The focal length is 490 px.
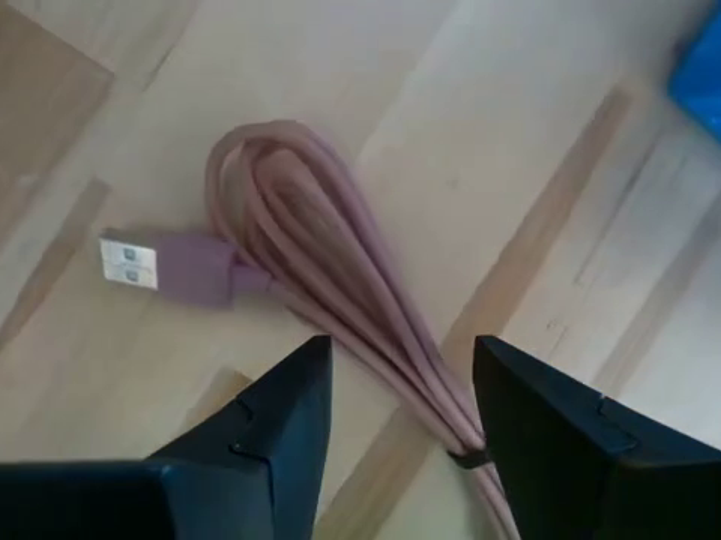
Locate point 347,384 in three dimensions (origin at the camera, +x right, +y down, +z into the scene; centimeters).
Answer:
(-0.3, 3.1, 13.0)

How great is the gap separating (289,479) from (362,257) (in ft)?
0.194

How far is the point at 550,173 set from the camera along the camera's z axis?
131 millimetres

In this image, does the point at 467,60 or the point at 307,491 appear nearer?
the point at 307,491

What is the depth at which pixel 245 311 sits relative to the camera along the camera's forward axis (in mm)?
121

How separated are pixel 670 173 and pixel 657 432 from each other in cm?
10.2

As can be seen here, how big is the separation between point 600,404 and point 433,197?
69 mm

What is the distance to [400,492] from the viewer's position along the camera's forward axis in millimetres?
138

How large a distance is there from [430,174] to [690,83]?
0.069 metres

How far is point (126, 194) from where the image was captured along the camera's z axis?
0.113 metres

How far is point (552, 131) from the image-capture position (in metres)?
0.129

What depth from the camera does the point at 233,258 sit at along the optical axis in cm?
11.2

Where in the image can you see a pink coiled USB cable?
(323, 257)

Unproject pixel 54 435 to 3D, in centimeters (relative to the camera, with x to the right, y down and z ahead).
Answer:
(-7.5, 4.1, 11.8)

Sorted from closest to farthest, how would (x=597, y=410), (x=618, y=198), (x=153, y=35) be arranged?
(x=597, y=410), (x=153, y=35), (x=618, y=198)

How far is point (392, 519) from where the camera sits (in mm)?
139

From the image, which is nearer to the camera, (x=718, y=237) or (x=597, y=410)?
(x=597, y=410)

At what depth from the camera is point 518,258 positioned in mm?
133
